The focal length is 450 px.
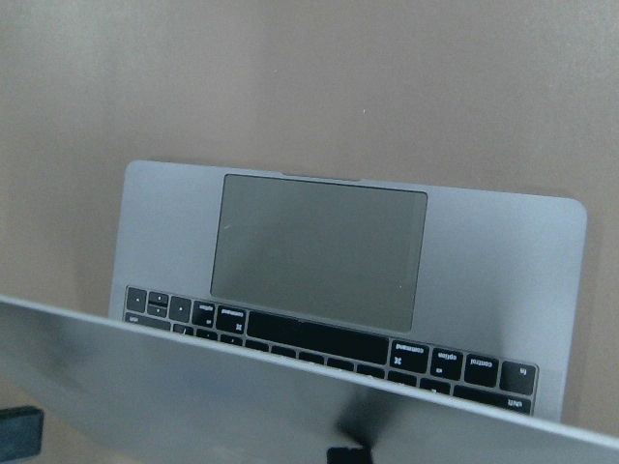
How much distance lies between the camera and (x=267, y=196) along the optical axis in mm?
299

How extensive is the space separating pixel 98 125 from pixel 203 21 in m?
0.117

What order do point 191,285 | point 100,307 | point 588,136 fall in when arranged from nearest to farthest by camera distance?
point 588,136 → point 191,285 → point 100,307

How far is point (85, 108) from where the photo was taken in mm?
357

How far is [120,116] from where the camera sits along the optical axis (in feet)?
1.138

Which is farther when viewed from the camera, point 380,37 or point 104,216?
point 104,216

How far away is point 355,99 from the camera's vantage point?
0.949 ft

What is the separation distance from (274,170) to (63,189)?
18.5 cm

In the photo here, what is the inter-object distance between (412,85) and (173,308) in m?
0.221

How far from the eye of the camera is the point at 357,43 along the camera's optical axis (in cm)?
28.9

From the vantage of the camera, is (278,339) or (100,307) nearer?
(278,339)

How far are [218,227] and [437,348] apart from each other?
0.163 meters

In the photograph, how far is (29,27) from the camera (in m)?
0.378

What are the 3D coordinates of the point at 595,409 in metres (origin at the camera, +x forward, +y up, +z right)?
(0.244, -0.098, 0.156)

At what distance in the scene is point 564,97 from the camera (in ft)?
0.827

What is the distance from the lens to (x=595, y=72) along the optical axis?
0.247m

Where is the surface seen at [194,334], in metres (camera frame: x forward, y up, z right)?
(0.313, -0.073, -0.081)

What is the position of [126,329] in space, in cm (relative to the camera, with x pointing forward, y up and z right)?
(13.8, -3.0, -5.7)

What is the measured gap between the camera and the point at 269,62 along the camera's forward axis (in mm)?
308

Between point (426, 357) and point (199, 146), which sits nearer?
point (426, 357)

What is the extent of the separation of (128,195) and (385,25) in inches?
8.57

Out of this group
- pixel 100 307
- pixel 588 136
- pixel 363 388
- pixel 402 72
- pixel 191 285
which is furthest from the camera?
pixel 100 307

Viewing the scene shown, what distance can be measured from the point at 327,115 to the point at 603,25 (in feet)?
0.535
